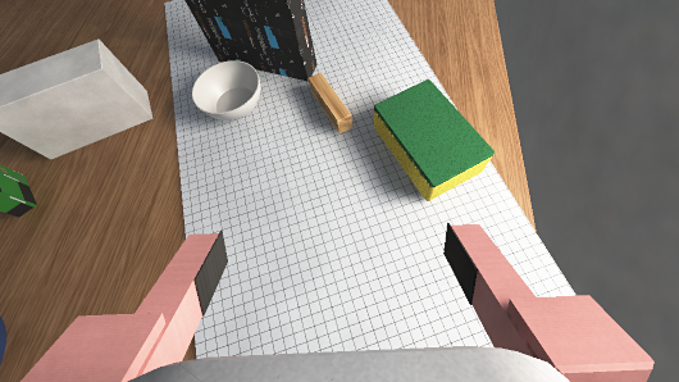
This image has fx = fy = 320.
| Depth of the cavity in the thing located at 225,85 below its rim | 3.2 cm |
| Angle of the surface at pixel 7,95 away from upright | 90 deg |
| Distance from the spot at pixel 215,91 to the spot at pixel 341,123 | 17.3 cm |
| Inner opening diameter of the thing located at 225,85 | 7.7 cm |
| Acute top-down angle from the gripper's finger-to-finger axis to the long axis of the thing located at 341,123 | 63 deg |
